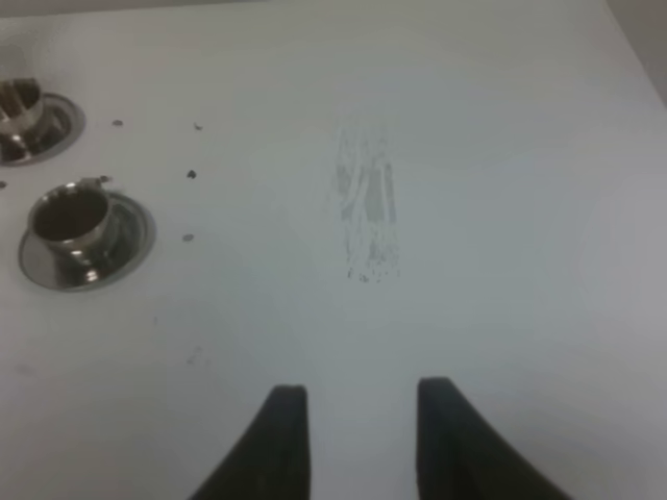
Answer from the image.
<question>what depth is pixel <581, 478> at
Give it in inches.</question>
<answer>It's 14.2 inches away.</answer>
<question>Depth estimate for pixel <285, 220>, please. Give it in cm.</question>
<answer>The camera is 49.6 centimetres from pixel <285, 220>.</answer>
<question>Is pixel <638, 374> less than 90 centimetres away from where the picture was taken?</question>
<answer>Yep</answer>
